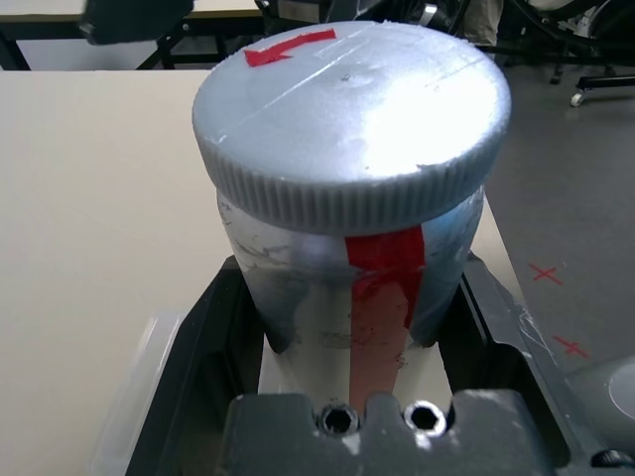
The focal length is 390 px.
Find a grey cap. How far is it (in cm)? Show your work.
Position in the image: (364, 133)
Opposite edges: (194, 128), (505, 128)
Apparent span = 505 - 194 = 311 px
True span ≈ 5.5 cm
Depth = focal length × true span / apparent span = 390 × 5.5 / 311 = 6.9 cm
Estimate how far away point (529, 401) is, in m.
0.078
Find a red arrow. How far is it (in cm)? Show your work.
Position in the image: (274, 54)
Opposite edges: (246, 59), (334, 34)
Apparent span = √((334 - 246)² + (59 - 34)²) = 91 px
True span ≈ 2.1 cm
Depth = focal length × true span / apparent span = 390 × 2.1 / 91 = 9.0 cm
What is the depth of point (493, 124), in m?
0.065
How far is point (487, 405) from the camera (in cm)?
6.9
